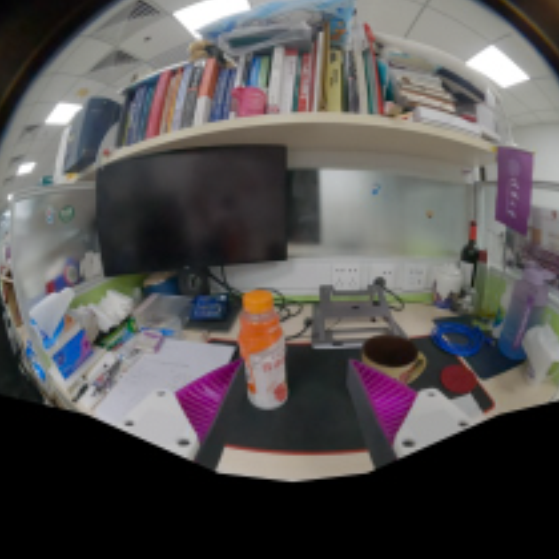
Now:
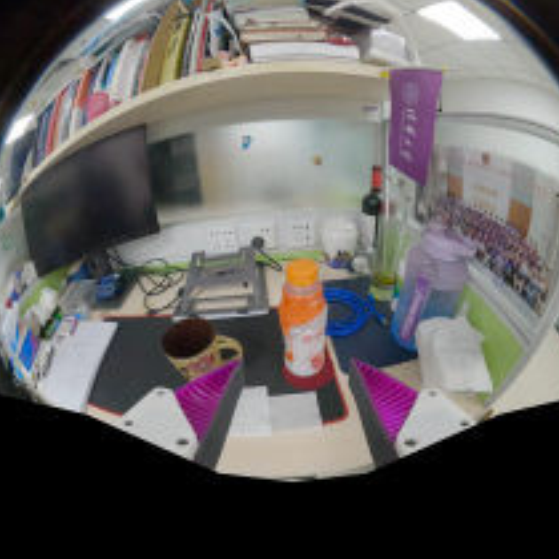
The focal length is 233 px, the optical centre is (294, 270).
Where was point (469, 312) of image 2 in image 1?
[551, 320]
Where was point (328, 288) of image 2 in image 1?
[441, 324]
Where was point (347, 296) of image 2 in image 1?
[461, 328]
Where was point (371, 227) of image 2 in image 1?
[469, 273]
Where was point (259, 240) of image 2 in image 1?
[381, 281]
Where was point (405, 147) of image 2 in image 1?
[511, 207]
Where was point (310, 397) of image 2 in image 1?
[469, 398]
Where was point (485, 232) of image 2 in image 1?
[555, 264]
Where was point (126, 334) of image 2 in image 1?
hidden
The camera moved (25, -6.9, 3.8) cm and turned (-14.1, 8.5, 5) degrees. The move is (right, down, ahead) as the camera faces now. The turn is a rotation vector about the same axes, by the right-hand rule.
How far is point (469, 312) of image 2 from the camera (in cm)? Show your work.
Same point in image 1: (551, 320)
Lens distortion: too large to triangulate
Depth ≈ 29.0 cm
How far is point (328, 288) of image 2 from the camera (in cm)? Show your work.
Same point in image 1: (441, 324)
Lens distortion: too large to triangulate
Depth ≈ 55.1 cm
